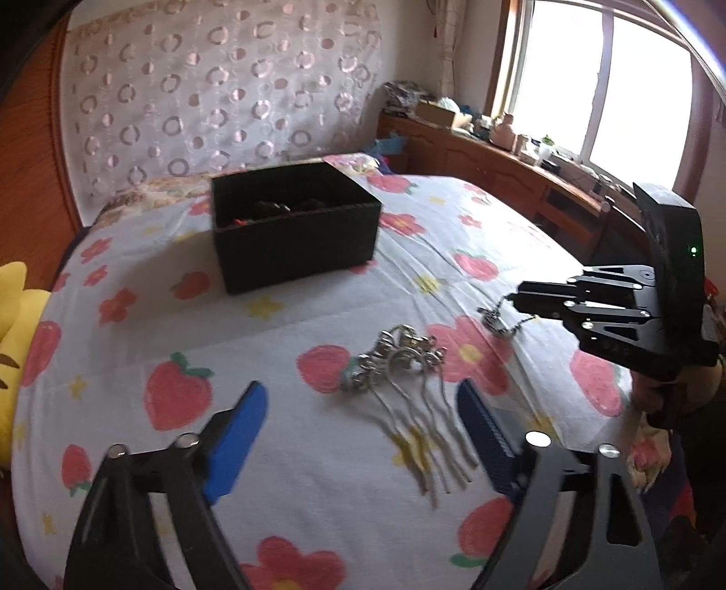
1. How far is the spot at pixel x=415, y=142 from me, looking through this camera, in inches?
Roughly 66.1 inches
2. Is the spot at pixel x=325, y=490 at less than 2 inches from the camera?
No
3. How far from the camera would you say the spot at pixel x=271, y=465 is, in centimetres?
Roughly 11.8 centimetres
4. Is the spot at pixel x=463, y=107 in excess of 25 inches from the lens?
Yes
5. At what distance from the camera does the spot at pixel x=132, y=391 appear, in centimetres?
Roughly 12.6 centimetres
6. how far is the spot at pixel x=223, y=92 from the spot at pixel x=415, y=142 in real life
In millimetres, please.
Roughly 1388 millimetres
